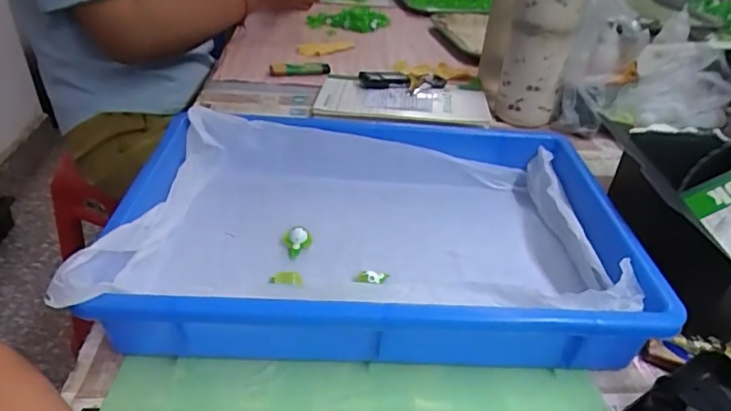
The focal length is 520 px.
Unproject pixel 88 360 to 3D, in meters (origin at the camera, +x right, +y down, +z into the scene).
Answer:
(-0.176, 0.098, 0.333)

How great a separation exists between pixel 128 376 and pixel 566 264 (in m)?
0.337

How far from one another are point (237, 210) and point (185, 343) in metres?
0.177

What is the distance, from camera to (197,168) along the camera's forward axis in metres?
0.497

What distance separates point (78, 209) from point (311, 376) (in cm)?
93.3

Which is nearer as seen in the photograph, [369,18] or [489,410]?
[489,410]

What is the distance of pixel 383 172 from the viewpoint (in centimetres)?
52.6

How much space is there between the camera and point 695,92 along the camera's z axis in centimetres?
53.5

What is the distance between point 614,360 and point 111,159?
885 mm

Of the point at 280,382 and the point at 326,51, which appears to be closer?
the point at 280,382

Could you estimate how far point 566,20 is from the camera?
510 millimetres

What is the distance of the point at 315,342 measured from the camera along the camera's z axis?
0.318 metres

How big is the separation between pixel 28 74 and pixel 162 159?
191.3cm

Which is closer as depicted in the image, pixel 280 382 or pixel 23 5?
pixel 280 382

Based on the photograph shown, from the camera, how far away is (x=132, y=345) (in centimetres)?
32.8

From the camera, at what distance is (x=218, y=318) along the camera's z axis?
29.6 centimetres

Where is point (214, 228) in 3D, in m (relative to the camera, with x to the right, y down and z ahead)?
(-0.133, 0.020, 0.462)

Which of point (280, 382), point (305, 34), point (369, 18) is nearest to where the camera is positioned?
point (280, 382)

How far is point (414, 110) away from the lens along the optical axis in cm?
59.3

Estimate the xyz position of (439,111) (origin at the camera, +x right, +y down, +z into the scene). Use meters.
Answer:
(0.085, -0.107, 0.597)

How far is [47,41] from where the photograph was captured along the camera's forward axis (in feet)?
2.974

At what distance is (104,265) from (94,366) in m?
0.067

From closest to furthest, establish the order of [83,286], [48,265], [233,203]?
[83,286] < [233,203] < [48,265]
